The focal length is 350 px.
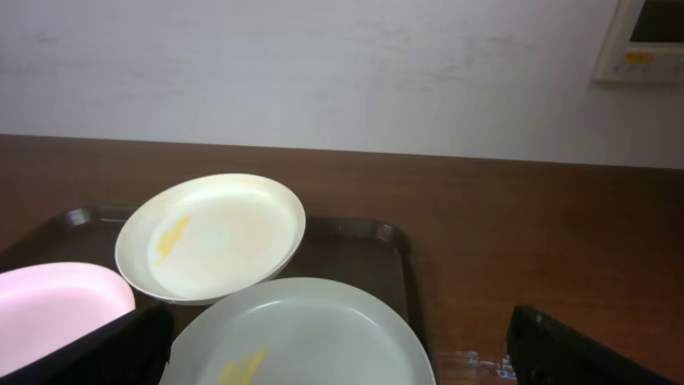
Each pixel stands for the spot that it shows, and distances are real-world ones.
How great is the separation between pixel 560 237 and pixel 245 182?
37.8 centimetres

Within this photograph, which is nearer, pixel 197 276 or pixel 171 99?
pixel 197 276

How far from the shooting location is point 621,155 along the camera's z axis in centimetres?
58.8

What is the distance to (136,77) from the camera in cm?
58.8

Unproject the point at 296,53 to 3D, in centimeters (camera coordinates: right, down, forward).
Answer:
(-7.0, -21.6, 54.9)

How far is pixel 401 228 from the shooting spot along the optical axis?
1.396 feet

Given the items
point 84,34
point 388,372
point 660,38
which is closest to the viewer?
point 388,372

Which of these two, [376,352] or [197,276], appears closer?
[376,352]

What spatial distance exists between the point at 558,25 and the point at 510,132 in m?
0.16

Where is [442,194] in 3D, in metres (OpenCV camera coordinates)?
(0.141, 0.003, 0.496)

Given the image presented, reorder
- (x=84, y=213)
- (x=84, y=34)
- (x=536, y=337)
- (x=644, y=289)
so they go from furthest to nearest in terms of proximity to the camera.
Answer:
1. (x=84, y=34)
2. (x=84, y=213)
3. (x=644, y=289)
4. (x=536, y=337)

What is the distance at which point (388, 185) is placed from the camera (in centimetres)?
51.5

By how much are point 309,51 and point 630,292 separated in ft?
1.64

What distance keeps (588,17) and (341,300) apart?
52.2 cm

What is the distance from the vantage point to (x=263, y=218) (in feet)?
1.31

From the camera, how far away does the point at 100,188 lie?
1.609 ft

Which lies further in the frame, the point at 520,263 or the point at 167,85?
the point at 167,85

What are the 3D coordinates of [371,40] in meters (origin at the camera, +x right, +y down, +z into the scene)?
(0.045, -0.229, 0.532)

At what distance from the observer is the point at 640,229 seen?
432 mm

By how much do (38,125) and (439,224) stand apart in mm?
738

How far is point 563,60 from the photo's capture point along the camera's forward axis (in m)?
0.52

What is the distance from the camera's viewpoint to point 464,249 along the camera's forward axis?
39.2 cm

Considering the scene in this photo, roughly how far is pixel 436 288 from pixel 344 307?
0.10 m
